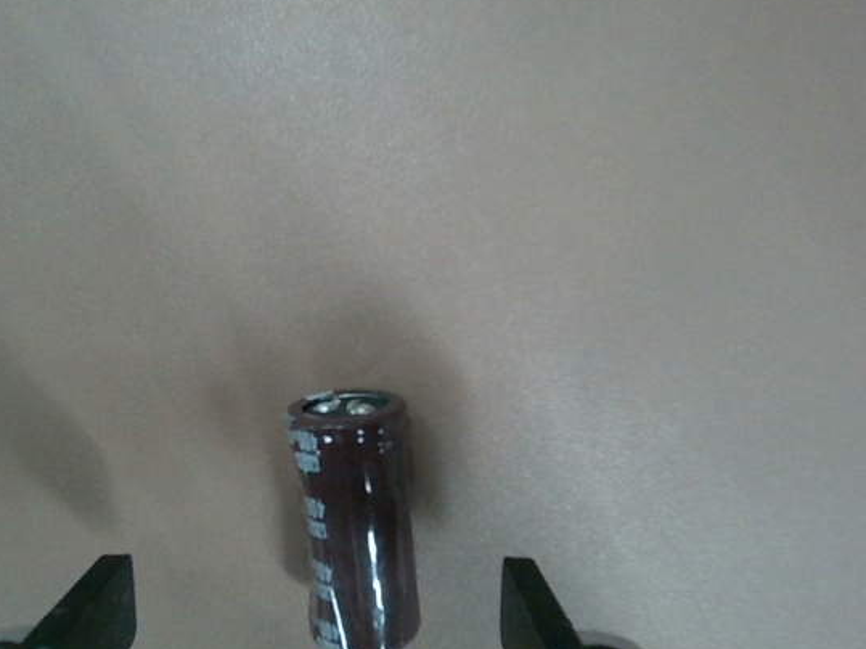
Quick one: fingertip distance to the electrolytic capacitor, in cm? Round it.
3 centimetres

